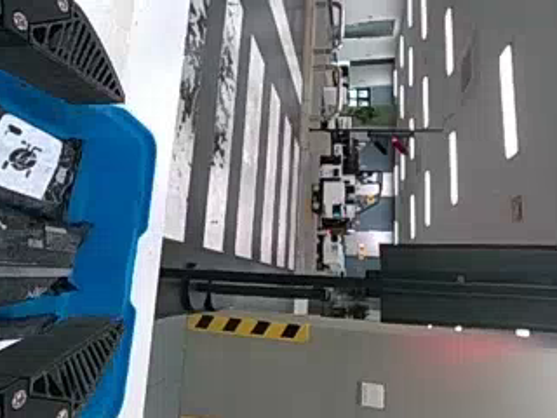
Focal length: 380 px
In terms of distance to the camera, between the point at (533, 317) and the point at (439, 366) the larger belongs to the point at (439, 366).
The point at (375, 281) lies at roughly one hundred fifty-five centimetres from the camera.
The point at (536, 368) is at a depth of two hundred two centimetres.
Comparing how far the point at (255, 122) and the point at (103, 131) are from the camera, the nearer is the point at (103, 131).
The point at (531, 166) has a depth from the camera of three hundred eighty centimetres.
